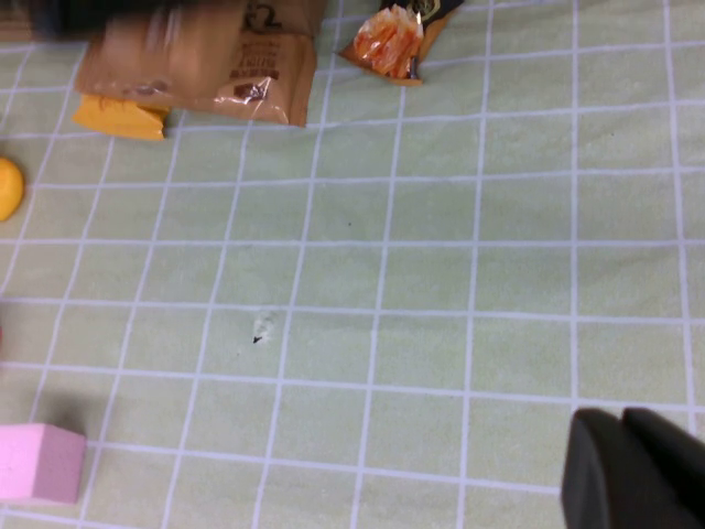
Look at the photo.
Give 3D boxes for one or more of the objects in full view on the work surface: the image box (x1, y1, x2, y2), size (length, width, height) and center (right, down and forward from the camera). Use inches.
brown plastic food package: [75, 32, 316, 127]; [5.7, 2.2, 1.5]; [-3.8, -4.4, 16.5] in
orange packet: [73, 95, 170, 141]; [2.5, 0.8, 0.9]; [-5.8, -3.6, 17.0] in

